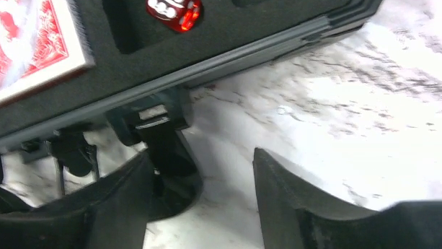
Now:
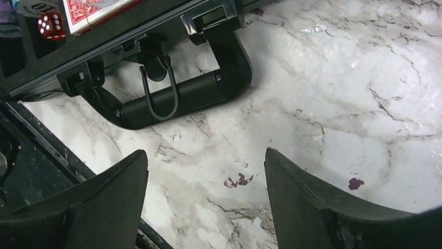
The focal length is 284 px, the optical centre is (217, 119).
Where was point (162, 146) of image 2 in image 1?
hidden
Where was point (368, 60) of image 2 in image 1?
[342, 151]
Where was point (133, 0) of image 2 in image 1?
[34, 87]
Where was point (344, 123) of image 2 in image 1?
hidden
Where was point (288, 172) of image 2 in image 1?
on the gripper
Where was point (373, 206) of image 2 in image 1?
on the gripper
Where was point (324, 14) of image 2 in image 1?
[288, 93]
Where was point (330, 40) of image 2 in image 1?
[297, 124]
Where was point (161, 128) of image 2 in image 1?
hidden
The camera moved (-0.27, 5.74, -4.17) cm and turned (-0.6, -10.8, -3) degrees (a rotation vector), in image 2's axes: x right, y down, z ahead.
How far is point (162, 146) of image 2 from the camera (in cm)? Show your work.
Match in image 1: hidden, so can't triangulate
Estimated depth ≈ 24.8 cm
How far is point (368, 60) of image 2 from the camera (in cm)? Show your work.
Match in image 1: (342, 151)
Lens distortion: small
Without the rotation = (342, 151) rotated by (0.6, 10.8, 3) degrees = (410, 160)
Disparity in y = 160 - 60 = 100 px
Pixels from centre = 160 - 119 = 41 px
Depth = (focal length × move down - pixels from centre × move ahead) / disparity = (284 × 5.74 - 41 × (-4.17)) / 100 = (1630.16 - (-170.97)) / 100 = 1801.13 / 100 = 18.0 cm
